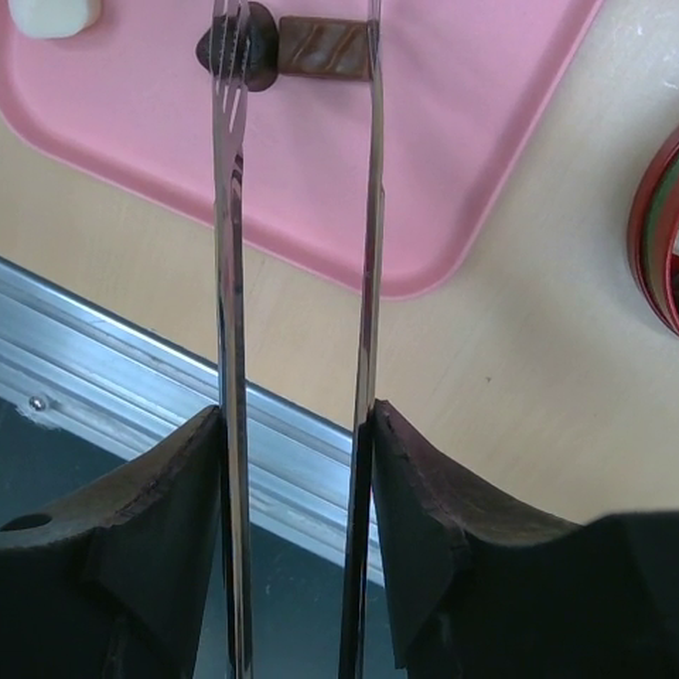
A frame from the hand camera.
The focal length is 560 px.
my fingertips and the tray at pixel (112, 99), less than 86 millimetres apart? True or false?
False
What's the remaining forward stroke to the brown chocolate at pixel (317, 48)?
0.127 metres
